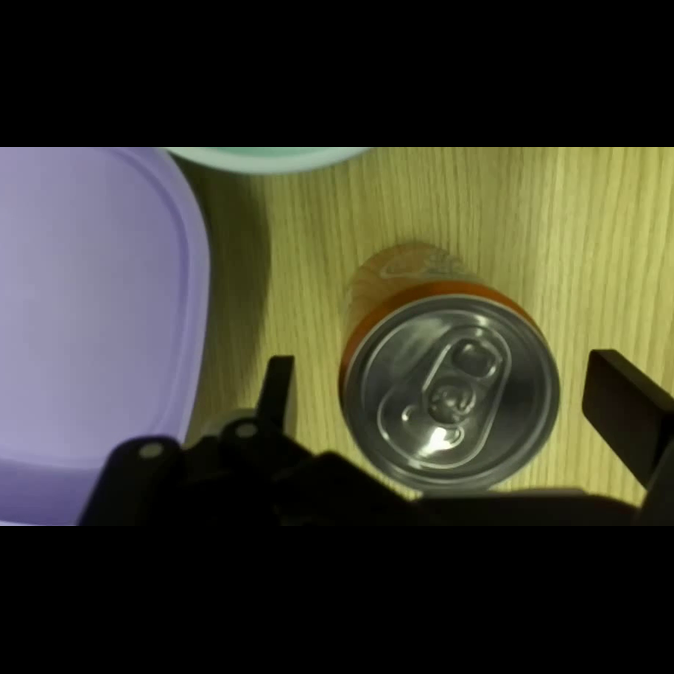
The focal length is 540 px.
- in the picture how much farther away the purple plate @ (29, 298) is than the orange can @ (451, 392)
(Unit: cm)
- about 8.9 centimeters
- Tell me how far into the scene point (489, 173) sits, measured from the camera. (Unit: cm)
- about 22.1 centimeters
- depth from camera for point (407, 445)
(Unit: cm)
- about 15.5 centimeters
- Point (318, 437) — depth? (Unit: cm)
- about 25.5 centimeters
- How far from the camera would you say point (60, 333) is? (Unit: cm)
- about 24.4 centimeters
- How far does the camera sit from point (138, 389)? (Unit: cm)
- about 25.0 centimeters
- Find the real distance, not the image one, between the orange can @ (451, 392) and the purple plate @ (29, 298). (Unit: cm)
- about 19.3 centimeters
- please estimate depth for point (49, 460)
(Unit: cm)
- about 25.8 centimeters
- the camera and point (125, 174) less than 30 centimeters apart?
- yes
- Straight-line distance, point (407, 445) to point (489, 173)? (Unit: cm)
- about 12.6 centimeters
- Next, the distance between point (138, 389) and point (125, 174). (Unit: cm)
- about 9.6 centimeters
